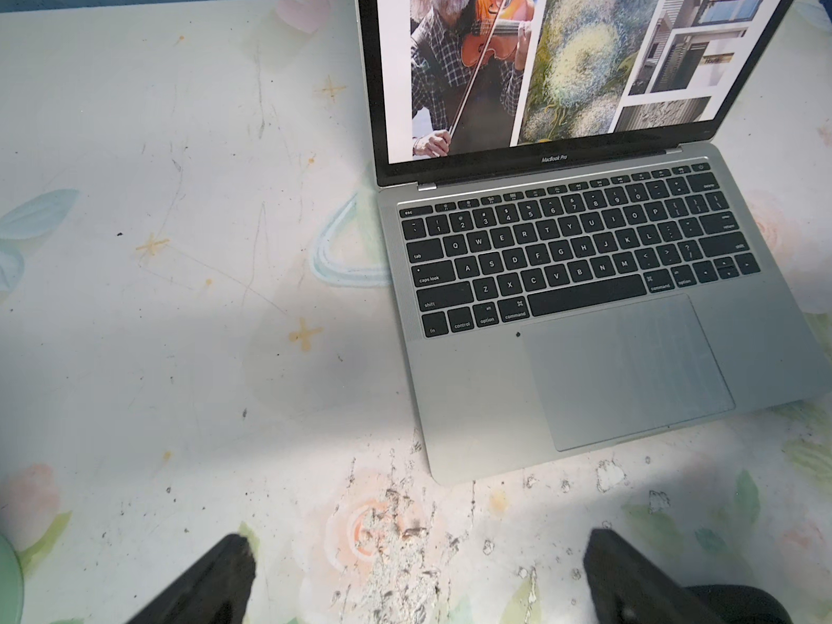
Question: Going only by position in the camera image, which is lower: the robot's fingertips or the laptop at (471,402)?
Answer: the robot's fingertips

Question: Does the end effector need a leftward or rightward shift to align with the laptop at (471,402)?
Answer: right

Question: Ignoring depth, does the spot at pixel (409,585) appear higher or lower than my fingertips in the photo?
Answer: lower

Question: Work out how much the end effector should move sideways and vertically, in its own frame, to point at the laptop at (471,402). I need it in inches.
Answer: right by 1.4; down by 2.4

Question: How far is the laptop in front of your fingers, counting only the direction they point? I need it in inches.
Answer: 5.3

